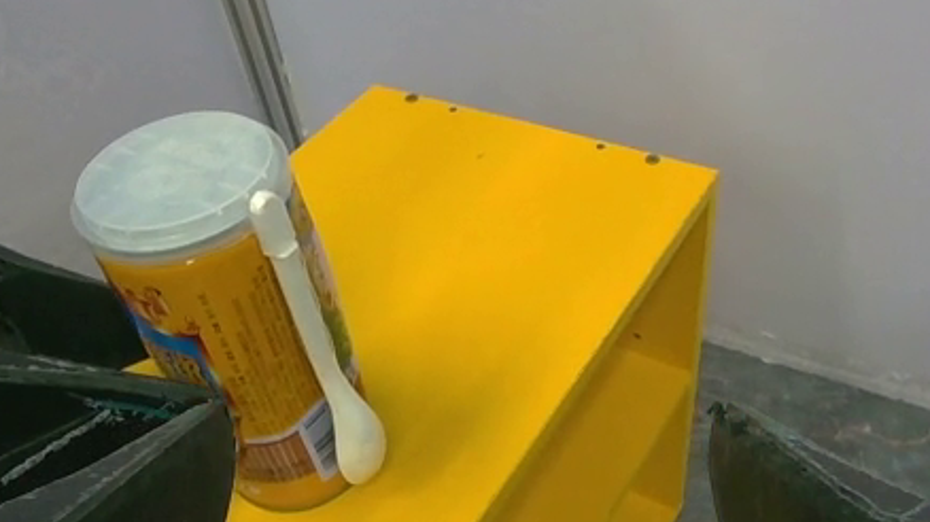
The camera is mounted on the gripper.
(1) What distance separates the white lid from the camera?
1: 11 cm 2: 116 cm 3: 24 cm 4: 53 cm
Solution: 3
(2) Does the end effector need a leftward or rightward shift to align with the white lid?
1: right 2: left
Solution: 2
